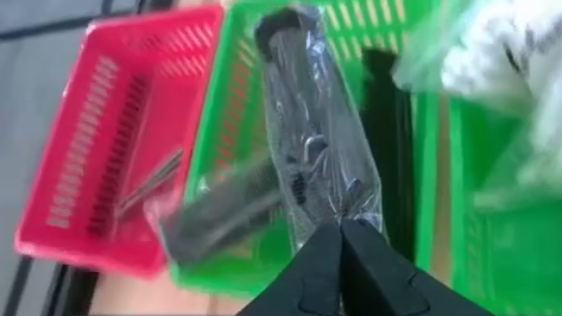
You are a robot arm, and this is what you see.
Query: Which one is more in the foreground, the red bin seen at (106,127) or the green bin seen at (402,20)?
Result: the green bin
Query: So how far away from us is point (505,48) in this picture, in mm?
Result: 119 mm
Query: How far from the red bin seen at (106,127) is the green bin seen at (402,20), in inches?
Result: 8.2 in
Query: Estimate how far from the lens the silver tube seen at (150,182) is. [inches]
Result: 10.6 in
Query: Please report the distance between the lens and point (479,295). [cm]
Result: 15.2 cm
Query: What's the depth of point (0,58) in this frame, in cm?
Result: 228.9 cm
